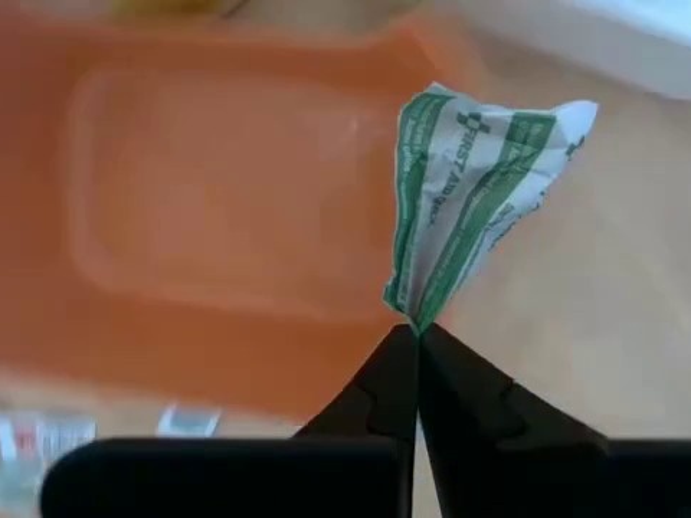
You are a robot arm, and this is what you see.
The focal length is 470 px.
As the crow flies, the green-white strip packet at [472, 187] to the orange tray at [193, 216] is seventeen centimetres.
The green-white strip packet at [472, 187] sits eleven centimetres from the camera.
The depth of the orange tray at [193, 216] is twenty-four centimetres.
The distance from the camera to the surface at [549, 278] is twenty-two centimetres.
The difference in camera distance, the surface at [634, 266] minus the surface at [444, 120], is eleven centimetres.
